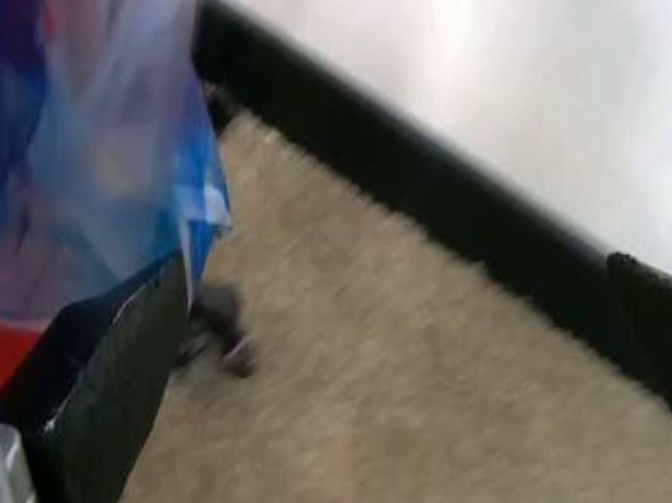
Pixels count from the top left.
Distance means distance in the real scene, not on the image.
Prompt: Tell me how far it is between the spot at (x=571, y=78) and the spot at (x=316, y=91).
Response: ~14.8 cm.

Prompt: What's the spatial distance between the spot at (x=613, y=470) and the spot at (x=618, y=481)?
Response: ~0.4 cm.

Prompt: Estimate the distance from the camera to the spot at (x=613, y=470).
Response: ~25.6 cm.

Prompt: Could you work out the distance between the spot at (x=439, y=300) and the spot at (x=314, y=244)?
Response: ~7.8 cm.

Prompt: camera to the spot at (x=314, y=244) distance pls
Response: ~29.1 cm.

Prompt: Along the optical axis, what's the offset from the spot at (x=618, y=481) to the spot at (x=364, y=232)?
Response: ~5.4 cm.

